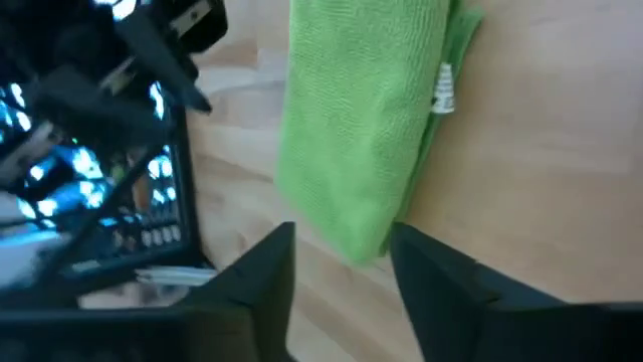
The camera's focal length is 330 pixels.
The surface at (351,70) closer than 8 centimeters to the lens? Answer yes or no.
no
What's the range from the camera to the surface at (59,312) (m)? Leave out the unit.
0.034
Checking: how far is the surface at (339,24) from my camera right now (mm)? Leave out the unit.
164
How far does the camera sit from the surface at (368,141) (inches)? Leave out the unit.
6.5
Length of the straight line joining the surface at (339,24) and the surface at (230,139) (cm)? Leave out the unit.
25.6
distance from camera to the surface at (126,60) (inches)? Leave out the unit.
7.9
